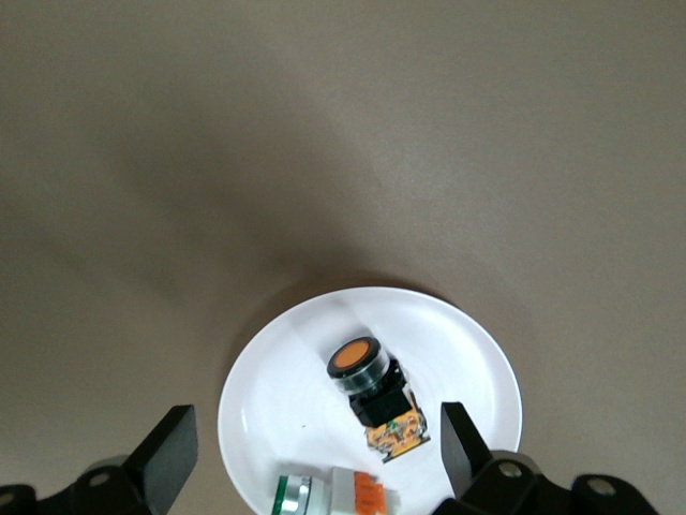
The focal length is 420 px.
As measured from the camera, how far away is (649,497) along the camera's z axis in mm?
290

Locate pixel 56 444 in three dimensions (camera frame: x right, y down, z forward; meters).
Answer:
(-0.189, 0.121, 0.269)

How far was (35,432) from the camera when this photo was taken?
26.6cm

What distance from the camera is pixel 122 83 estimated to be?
22.1 cm

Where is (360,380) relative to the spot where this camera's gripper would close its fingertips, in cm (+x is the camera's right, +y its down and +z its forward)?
(1.9, 0.6, 6.3)

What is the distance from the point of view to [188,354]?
0.257 meters

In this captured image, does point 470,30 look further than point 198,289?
No

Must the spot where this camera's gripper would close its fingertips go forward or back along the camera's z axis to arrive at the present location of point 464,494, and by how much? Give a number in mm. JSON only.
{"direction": "back", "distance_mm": 72}

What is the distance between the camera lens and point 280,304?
25.2 cm

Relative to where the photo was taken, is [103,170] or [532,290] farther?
[532,290]

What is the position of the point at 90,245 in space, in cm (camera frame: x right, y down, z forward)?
(-14.9, -0.8, 24.0)

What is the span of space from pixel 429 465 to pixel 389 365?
0.084 m

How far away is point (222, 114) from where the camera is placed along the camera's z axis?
0.742ft

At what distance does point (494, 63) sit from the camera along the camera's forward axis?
0.734ft

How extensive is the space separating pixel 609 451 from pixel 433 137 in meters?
0.243

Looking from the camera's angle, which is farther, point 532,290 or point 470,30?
point 532,290

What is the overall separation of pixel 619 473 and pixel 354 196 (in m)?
0.265

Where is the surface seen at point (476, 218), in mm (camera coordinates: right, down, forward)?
(77, -24, 243)

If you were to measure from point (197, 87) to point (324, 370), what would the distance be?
0.583 feet

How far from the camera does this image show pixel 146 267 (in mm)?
244

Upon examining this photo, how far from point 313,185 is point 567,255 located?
15.8 cm

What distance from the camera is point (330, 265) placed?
247mm

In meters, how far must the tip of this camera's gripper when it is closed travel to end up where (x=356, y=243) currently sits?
0.108

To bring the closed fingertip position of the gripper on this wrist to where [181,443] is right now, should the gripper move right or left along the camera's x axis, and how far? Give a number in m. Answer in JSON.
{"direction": "left", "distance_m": 0.043}

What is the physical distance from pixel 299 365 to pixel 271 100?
15.5 centimetres
